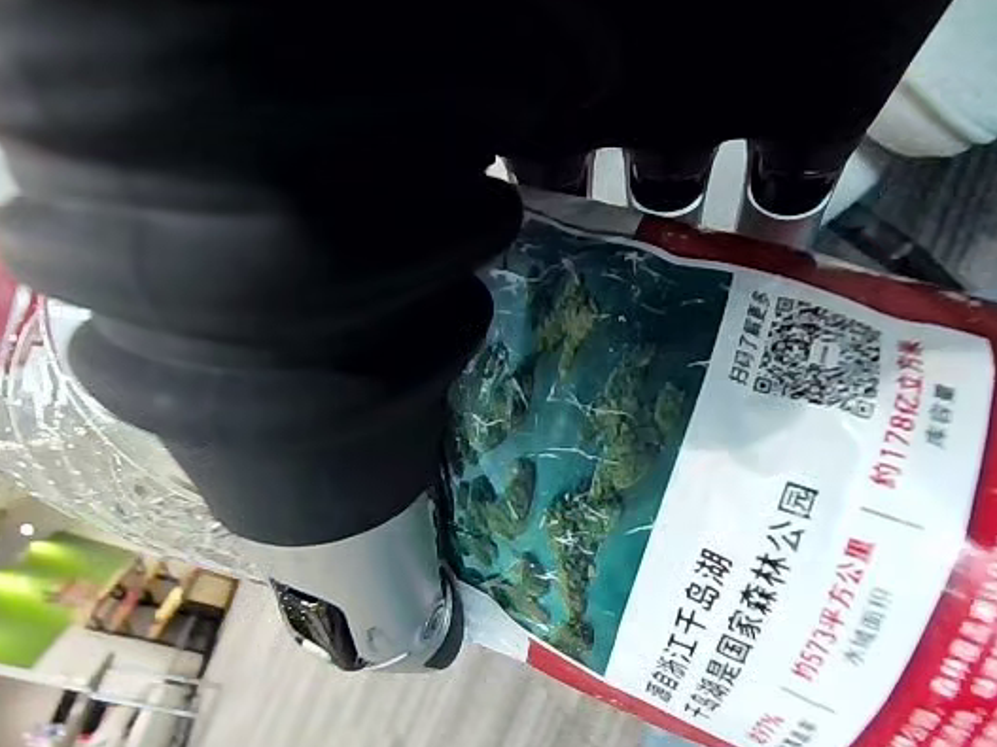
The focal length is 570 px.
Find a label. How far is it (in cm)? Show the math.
Location: (797, 566)
Opposite edges: (739, 745), (880, 314)
Size in pixels = sqrt((880 - 739)^2 + (745 - 314)^2) = 453 px
Actual size ≈ 6.4 cm
Distance from the camera = focal length * actual size / size in pixels = 570 * 6.4 / 453 = 8.1 cm
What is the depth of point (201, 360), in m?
0.050
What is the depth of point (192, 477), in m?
0.062
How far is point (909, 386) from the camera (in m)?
0.076
